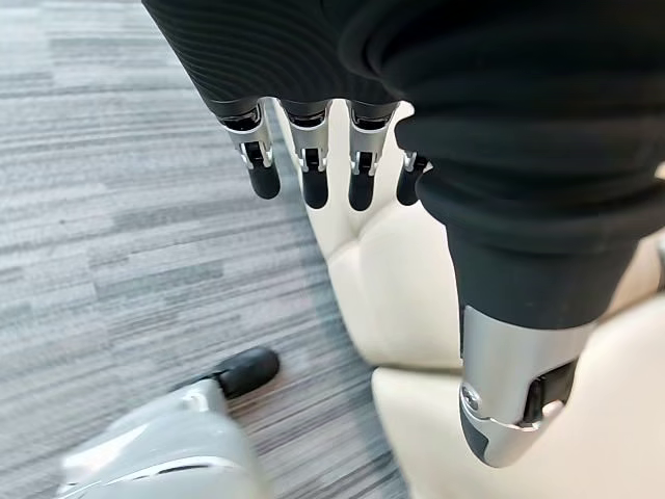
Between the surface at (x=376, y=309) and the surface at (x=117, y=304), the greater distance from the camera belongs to the surface at (x=117, y=304).
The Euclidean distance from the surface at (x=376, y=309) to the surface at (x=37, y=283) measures 536 mm.
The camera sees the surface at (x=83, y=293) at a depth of 532 mm.
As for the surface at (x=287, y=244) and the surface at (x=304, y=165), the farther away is the surface at (x=287, y=244).
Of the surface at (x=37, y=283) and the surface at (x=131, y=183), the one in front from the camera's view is the surface at (x=37, y=283).
